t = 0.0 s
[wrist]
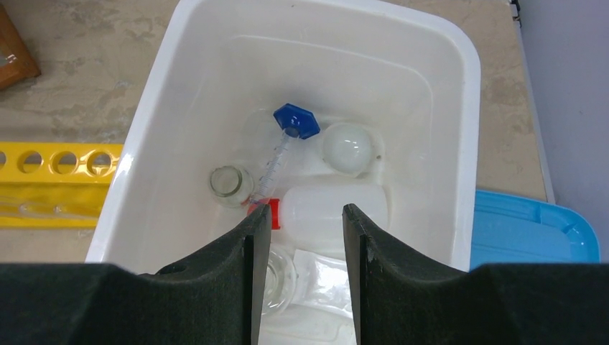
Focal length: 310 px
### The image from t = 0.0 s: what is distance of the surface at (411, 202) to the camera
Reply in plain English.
I'd say 0.288 m.

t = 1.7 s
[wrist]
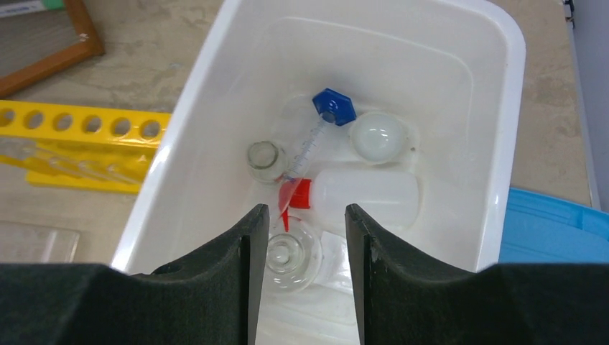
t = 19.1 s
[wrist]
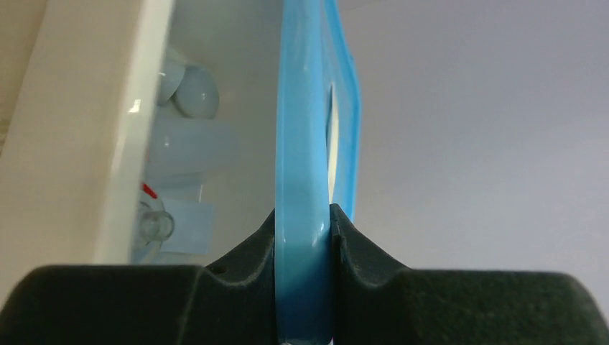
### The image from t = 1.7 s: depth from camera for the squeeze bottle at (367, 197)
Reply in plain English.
Depth: 0.338 m.

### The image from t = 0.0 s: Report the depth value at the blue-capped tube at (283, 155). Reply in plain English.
About 0.361 m.

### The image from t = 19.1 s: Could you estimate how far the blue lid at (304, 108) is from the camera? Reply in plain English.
I'd say 0.118 m.

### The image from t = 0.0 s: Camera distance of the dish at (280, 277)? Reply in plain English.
0.339 m, roughly.

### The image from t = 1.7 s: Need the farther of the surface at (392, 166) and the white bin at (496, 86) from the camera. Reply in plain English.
The surface at (392, 166) sits farther back.

